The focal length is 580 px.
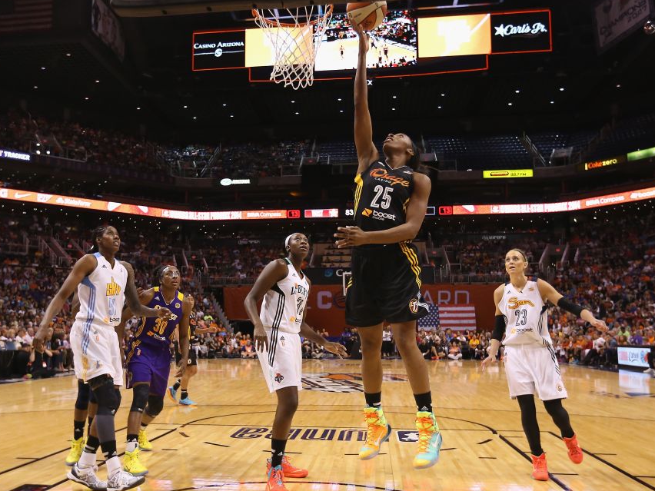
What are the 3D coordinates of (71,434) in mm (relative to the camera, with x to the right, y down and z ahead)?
(-3319, 2449, 7334)

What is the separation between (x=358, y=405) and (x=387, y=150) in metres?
6.77

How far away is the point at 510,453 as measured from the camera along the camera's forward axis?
6.38 m

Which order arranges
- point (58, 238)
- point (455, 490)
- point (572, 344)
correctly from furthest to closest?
point (58, 238), point (572, 344), point (455, 490)

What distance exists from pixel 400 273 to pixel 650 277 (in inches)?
1023

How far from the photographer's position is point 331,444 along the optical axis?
22.2 feet

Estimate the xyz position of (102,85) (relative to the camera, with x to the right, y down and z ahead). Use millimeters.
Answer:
(-12245, -8706, 30992)

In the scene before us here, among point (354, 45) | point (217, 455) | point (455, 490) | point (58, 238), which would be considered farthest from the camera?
point (58, 238)

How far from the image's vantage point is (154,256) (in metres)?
33.1

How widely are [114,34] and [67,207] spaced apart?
402 inches

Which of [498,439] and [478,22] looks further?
[478,22]

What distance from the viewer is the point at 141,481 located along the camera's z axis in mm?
4939

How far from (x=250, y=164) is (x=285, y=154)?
2.50m

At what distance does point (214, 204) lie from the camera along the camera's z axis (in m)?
37.0

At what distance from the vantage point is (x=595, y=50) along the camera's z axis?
2963 cm

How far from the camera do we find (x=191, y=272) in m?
32.6

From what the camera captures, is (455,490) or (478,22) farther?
(478,22)

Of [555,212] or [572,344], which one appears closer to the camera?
[572,344]

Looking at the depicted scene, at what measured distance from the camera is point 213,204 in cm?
3704

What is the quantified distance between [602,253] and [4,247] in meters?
30.2

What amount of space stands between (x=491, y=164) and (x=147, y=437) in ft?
103

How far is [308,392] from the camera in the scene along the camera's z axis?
12.3 m

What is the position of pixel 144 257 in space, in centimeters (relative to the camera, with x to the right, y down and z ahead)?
(-1045, 70, 3248)
